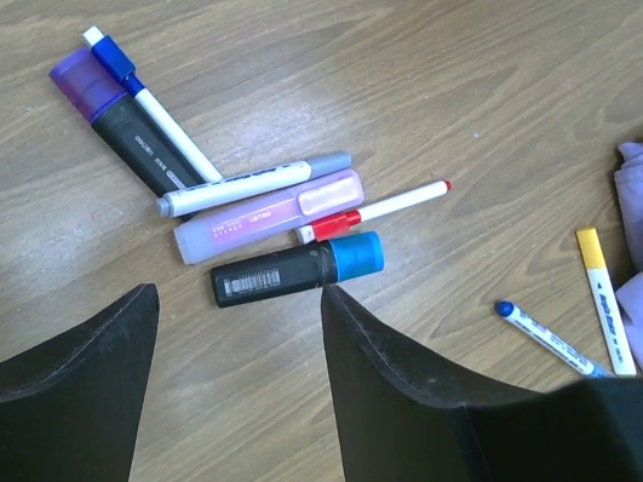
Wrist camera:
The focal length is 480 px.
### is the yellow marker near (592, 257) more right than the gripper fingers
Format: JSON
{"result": true}

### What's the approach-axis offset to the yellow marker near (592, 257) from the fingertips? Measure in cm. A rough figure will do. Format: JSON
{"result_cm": 13}

